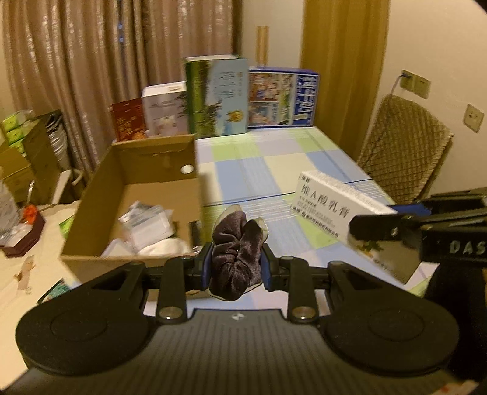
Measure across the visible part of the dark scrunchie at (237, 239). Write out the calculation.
Real size ≈ 5.8 cm
Edges: (234, 300), (239, 210)
Size in the image = √((239 - 234)² + (300 - 210)²) = 90 px
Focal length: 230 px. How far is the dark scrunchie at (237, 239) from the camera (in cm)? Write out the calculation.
Distance = focal length × real size / size in the image = 230 × 5.8 / 90 = 14.8 cm
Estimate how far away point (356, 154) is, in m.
1.21
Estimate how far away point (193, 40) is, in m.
1.27
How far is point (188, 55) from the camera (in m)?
1.31
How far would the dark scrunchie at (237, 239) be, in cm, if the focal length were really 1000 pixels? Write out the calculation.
Distance = focal length × real size / size in the image = 1000 × 5.8 / 90 = 64.4 cm
